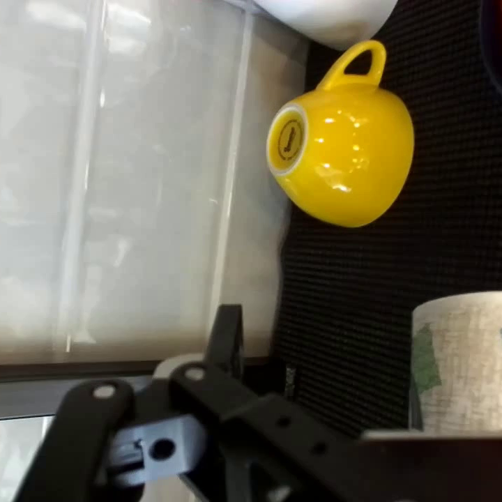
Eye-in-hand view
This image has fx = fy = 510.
<question>Which side of the image should the yellow cup at (x=353, y=153) move toward to become horizontally centred?</question>
<answer>left</answer>
<question>Toward the yellow cup at (x=353, y=153): must the beige cup at (x=475, y=363) shift left or right in the frame?</question>
<answer>left</answer>
<question>quick one: in the image, would the beige cup at (x=475, y=363) go down or up to get to the yellow cup at (x=353, y=153)?</question>
<answer>up</answer>
